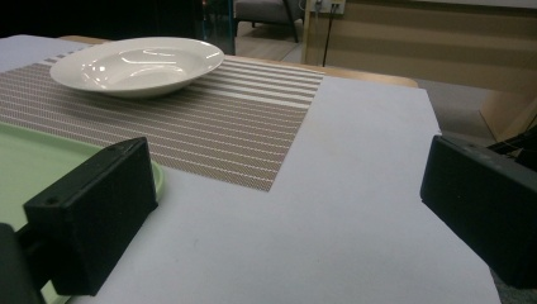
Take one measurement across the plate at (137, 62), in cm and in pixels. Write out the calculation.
True size ≈ 20.1 cm
Edges: (49, 73), (221, 62)
Apparent size = √((221 - 49)² + (73 - 62)²) = 172 px
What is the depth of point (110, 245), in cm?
7.1
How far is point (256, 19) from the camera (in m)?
3.054
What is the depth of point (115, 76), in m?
0.389
